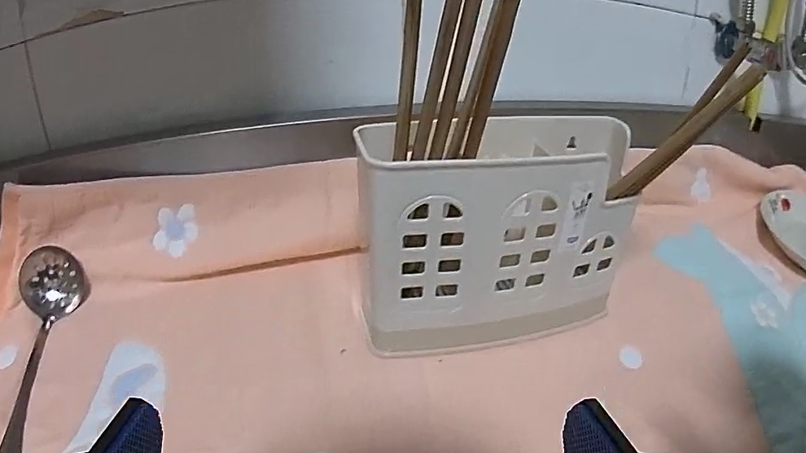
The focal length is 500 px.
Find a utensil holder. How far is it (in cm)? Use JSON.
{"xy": [504, 244], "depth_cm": 29.6}
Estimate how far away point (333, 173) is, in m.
0.41
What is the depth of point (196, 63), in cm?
37.7
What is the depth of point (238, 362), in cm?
33.5
